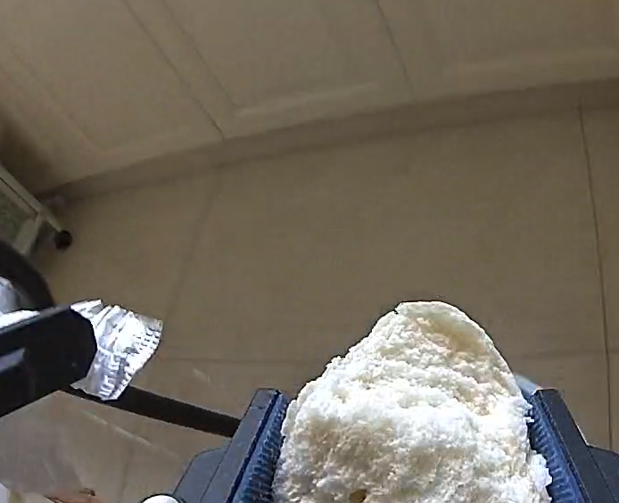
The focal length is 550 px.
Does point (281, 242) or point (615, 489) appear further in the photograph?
point (281, 242)

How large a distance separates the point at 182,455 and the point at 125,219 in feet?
2.05

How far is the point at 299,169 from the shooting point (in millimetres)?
1080

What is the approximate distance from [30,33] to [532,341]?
106.2 cm

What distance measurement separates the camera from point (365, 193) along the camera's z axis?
967mm

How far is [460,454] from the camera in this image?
88 millimetres

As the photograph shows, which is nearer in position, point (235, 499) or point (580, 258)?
point (235, 499)

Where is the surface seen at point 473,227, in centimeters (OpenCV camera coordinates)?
(25.3, -3.8, 82.9)

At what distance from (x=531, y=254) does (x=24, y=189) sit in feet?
3.92

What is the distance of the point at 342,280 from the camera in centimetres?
88.5

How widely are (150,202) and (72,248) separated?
26.1 cm

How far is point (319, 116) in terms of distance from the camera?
101.1cm

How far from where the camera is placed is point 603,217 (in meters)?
0.73

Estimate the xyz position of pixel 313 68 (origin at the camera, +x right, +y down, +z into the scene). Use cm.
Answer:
(0.0, -31.5, 91.7)

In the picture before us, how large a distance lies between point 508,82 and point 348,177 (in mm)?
337

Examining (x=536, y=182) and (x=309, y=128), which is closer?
(x=536, y=182)

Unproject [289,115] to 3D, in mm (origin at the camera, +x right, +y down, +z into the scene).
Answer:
(-42, -257, 1025)

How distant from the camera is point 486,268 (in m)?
0.78

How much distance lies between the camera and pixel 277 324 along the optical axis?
2.938 ft

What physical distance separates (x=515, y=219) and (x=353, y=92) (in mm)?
363

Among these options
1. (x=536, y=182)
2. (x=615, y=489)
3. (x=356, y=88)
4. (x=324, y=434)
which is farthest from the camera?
(x=356, y=88)

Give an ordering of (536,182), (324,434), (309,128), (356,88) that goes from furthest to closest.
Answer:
1. (309,128)
2. (356,88)
3. (536,182)
4. (324,434)

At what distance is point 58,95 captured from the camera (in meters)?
1.08
